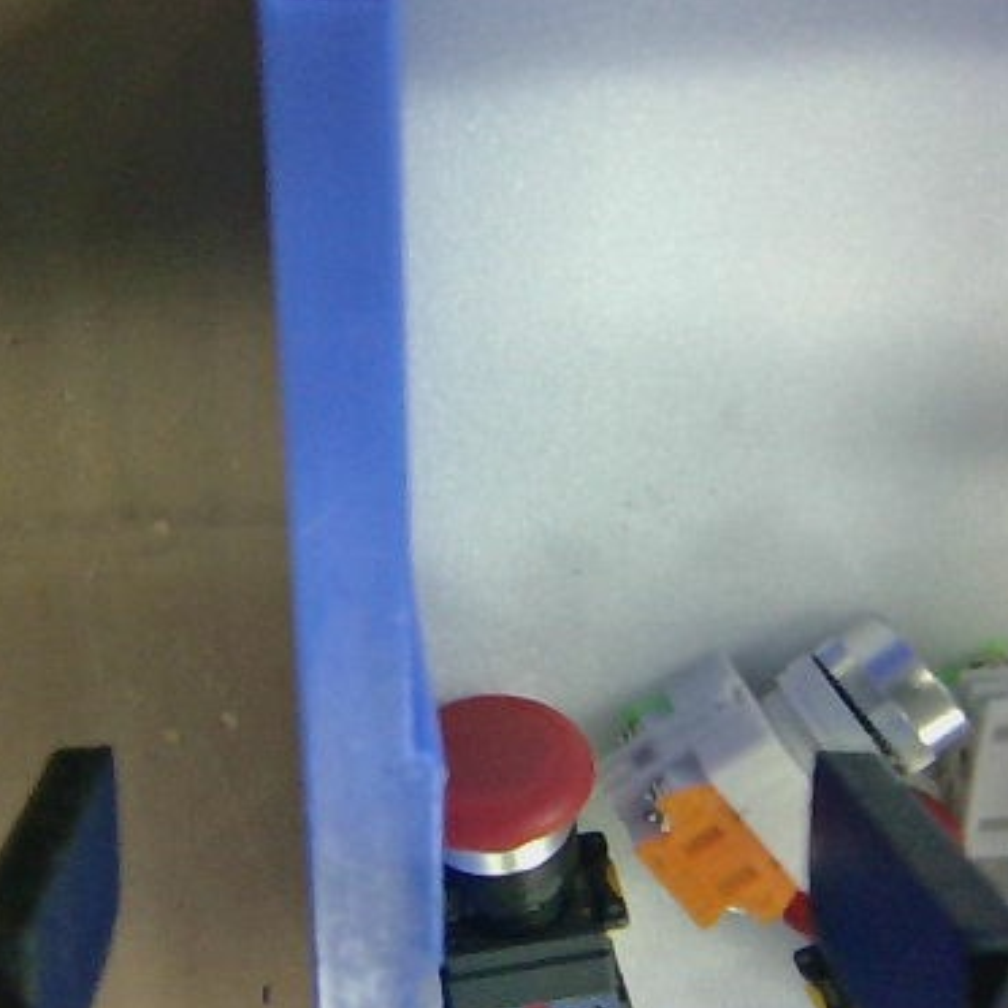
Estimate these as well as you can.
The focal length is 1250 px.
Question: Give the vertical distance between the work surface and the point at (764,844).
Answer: Around 3 cm

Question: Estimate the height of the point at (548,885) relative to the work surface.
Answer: Around 4 cm

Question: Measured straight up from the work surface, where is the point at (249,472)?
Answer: Around 0 cm

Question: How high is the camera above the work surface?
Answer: Around 24 cm

